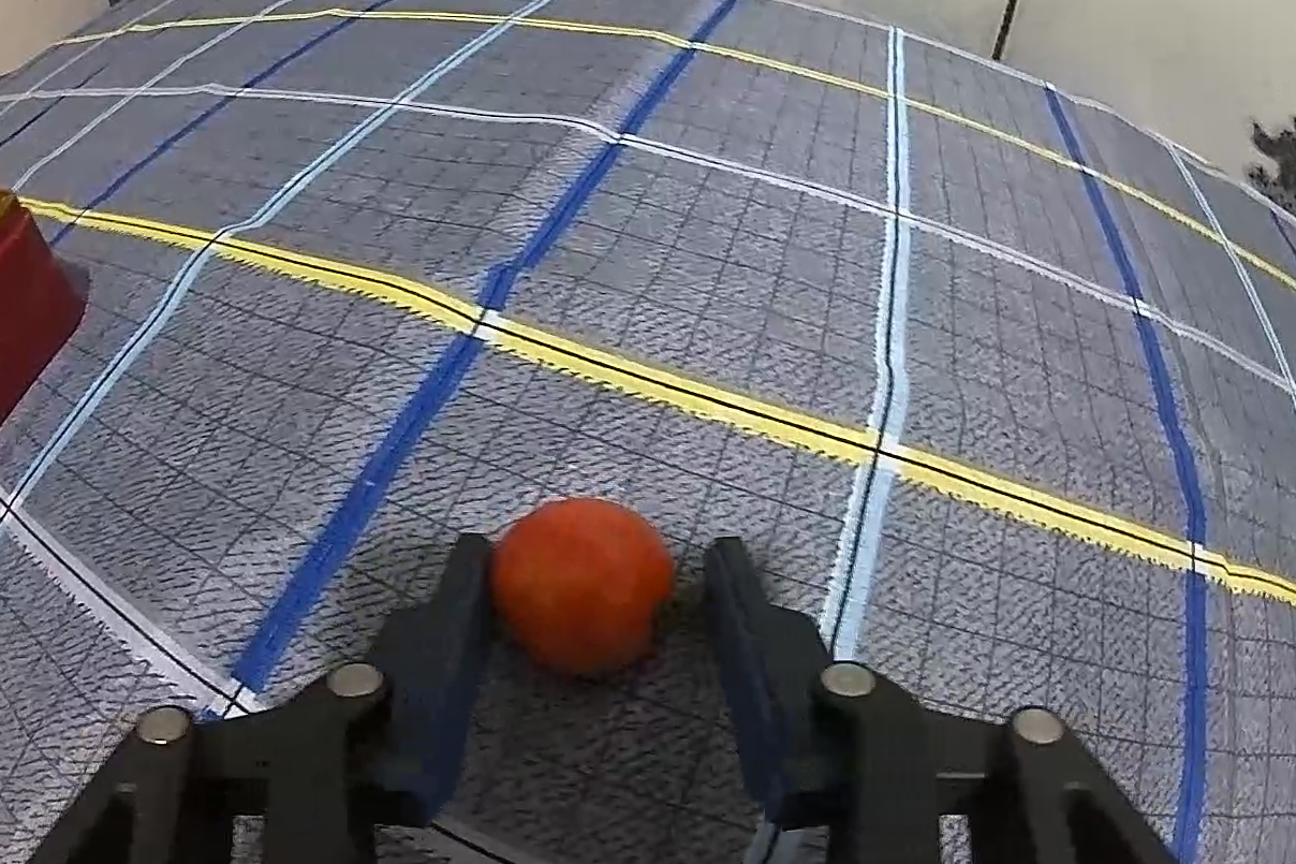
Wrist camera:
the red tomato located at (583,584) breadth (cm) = 3.0
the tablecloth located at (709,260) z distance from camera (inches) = 7.4
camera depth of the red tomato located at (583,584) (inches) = 3.9
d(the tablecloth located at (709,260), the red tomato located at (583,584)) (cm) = 11.6
